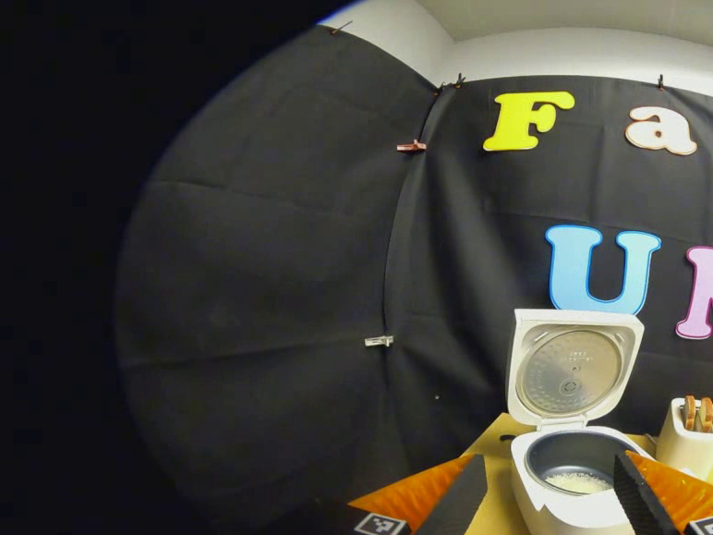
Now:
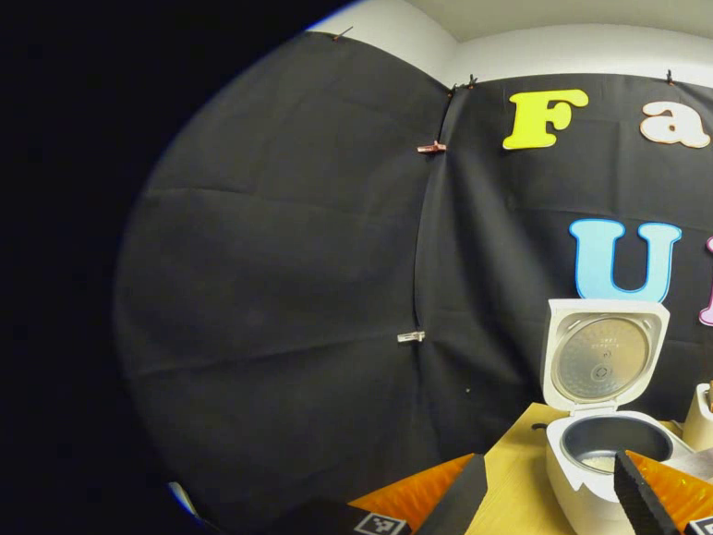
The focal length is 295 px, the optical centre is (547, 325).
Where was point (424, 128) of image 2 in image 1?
[406, 127]
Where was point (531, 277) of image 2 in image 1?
[504, 284]
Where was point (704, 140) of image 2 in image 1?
[690, 148]
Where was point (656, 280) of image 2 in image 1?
[632, 290]
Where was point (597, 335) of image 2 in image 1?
[565, 348]
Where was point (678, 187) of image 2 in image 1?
[660, 195]
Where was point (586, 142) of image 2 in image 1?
[568, 146]
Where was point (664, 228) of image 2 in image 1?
[643, 237]
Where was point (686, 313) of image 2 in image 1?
[662, 325]
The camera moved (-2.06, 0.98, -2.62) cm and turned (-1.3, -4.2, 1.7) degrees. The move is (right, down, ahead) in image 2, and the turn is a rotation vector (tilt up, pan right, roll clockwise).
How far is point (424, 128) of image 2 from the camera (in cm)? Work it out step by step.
Match in image 1: (406, 127)
Lens distortion: too large to triangulate
Estimated depth ≈ 77.7 cm
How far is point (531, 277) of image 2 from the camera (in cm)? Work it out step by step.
Match in image 1: (504, 284)
Lens distortion: small
Corrected for the turn = (504, 284) rotated by (1.3, 4.2, -1.7) degrees = (524, 278)
Parallax in x = 524 - 531 = -7 px, too small to triangulate
Estimated depth ≈ 88.7 cm
